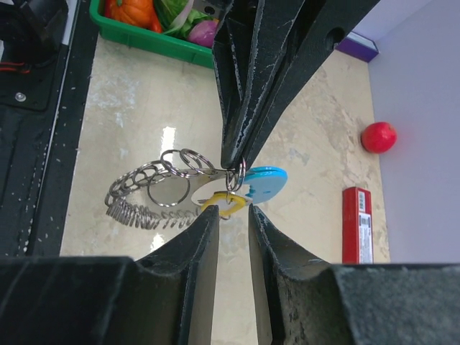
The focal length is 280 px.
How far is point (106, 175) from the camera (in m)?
0.47
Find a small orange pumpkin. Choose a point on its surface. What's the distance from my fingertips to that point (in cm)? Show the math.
Where the fingertips would meet: pixel (233, 210), depth ≈ 14.9 cm
Small orange pumpkin: pixel (134, 12), depth ≈ 47.1 cm
Ahead = object depth - fingertip depth = 47.1 - 14.9 = 32.2 cm
Right of the fingertips ≈ -16.9 cm
Down from the fingertips ≈ -29.5 cm
Total distance = √(ahead² + right² + down²) = √(32.2² + (-16.9)² + (-29.5)²) = 46.8 cm
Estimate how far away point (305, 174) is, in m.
0.64
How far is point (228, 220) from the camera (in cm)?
53.6
